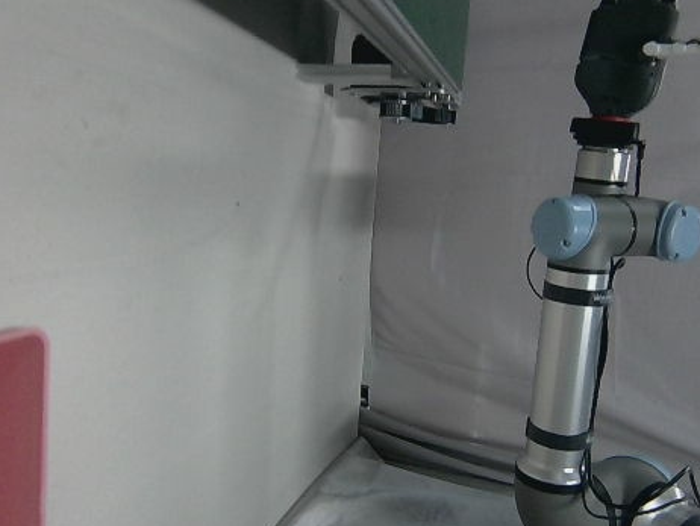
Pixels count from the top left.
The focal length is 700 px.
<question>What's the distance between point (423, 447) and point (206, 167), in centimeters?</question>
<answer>86.3 cm</answer>
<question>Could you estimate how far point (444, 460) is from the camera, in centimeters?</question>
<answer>136.5 cm</answer>
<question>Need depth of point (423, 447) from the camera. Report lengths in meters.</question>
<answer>1.392 m</answer>
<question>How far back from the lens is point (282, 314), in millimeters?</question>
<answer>989 mm</answer>
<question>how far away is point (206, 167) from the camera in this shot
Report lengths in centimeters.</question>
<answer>73.0 cm</answer>
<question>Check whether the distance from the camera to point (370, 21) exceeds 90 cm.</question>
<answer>no</answer>
